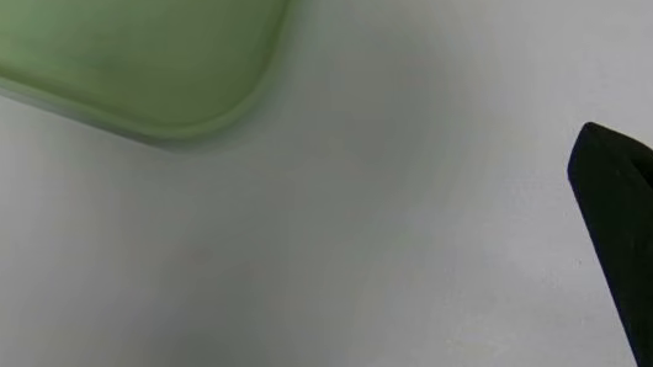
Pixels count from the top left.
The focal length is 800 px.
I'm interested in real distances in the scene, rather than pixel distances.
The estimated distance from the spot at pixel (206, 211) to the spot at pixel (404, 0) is 9.0 cm.
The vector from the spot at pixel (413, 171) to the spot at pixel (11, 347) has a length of 14.3 cm.
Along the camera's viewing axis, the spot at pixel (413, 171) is 25.2 cm out.
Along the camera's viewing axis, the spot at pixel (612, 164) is 11.4 cm out.
